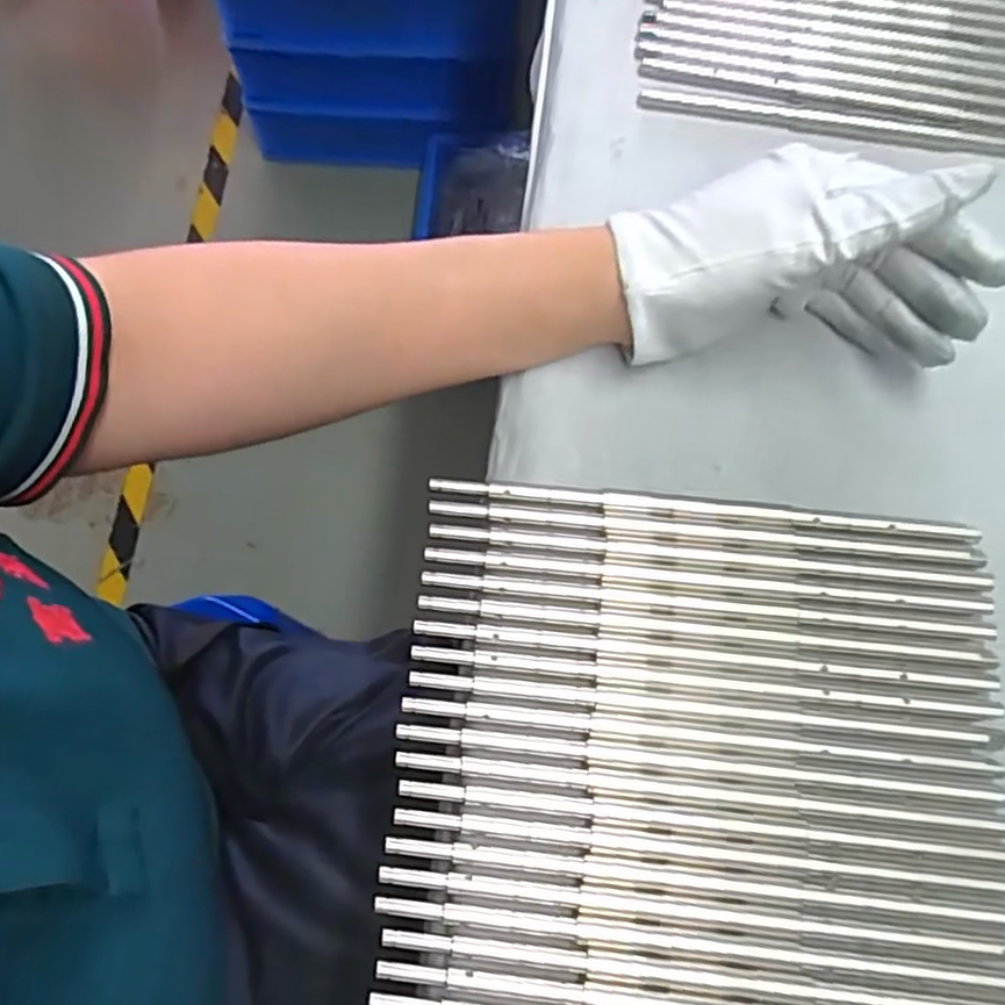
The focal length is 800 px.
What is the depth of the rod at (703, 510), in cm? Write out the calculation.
Opposite edges: (431, 493), (979, 535)
Real size ~ 21.7 cm
Size in the image = sqrt((979 - 431)**2 + (535 - 493)**2) = 550 px
Depth = focal length * real size / size in the image = 800 * 21.7 / 550 = 31.6 cm
